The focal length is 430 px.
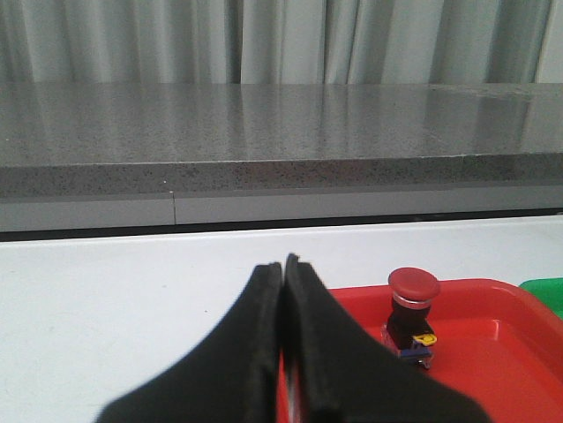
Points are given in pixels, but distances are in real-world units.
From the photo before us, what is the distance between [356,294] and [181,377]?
350 millimetres

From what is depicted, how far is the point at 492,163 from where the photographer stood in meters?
0.575

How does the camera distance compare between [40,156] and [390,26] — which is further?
[390,26]

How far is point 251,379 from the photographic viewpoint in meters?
0.068

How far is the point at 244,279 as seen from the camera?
0.481 metres

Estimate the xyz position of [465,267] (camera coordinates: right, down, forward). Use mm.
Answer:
(212, 64, 505)

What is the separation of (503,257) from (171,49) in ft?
2.714

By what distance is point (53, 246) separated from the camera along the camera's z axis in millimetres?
535

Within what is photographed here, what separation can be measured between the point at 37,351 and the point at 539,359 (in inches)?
16.66

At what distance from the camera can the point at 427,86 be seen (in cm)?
102.9

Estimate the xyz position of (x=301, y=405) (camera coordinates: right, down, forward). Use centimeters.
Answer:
(0.3, 3.3, 7.6)

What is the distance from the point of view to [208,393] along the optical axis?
0.210 feet

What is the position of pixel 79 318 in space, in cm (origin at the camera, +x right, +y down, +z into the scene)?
(-19.0, 10.1, 41.8)

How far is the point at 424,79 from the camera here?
1039 millimetres

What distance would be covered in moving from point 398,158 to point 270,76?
0.588 m

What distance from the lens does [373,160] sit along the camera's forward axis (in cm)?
55.6

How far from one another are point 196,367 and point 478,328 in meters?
0.398

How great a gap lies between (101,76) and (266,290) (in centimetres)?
105.1

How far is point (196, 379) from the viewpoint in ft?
0.222

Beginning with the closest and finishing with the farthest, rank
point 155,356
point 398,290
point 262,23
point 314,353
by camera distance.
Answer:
point 314,353, point 398,290, point 155,356, point 262,23

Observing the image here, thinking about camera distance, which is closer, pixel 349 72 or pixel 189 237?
pixel 189 237

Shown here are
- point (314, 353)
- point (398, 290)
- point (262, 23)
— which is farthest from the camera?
point (262, 23)

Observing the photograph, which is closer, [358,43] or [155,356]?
[155,356]
